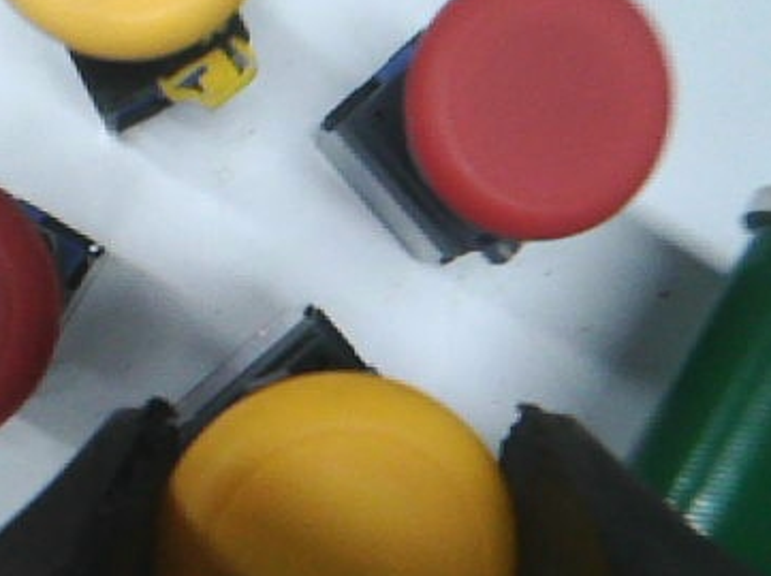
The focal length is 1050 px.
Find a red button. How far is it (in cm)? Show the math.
Location: (539, 77)
Endpoints: (406, 101), (669, 101)
Size in pixels = 669 - 406 = 263 px
True size: about 3.8 cm
Depth = focal length * true size / size in pixels = 1050 * 3.8 / 263 = 15.2 cm
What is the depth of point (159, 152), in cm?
21.2
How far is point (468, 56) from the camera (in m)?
0.14
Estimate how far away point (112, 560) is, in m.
0.09
